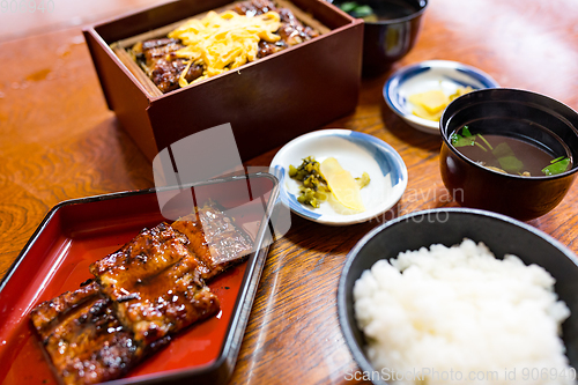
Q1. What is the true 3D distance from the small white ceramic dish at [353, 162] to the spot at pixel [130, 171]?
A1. The segment joining the small white ceramic dish at [353, 162] and the spot at pixel [130, 171] has a length of 17 centimetres.

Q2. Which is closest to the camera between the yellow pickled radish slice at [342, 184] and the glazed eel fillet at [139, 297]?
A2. Between the yellow pickled radish slice at [342, 184] and the glazed eel fillet at [139, 297], the one more in the foreground is the glazed eel fillet.

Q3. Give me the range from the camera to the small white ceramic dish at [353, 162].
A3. The z-distance from the camera to the small white ceramic dish at [353, 162] is 43 centimetres.

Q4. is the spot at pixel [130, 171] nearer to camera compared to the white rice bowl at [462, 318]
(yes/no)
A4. No.

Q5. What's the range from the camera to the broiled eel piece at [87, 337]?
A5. The picture puts the broiled eel piece at [87, 337] at a depth of 31 centimetres.

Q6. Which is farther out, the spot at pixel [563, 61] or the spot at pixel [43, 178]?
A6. Of the spot at pixel [563, 61] and the spot at pixel [43, 178], the one sitting further away is the spot at pixel [563, 61].

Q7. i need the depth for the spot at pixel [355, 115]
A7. From the viewpoint of this photo, the spot at pixel [355, 115] is 48 centimetres away.

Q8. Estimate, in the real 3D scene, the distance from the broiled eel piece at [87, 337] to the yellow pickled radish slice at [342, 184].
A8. Taking depth into account, the broiled eel piece at [87, 337] and the yellow pickled radish slice at [342, 184] are 19 centimetres apart.

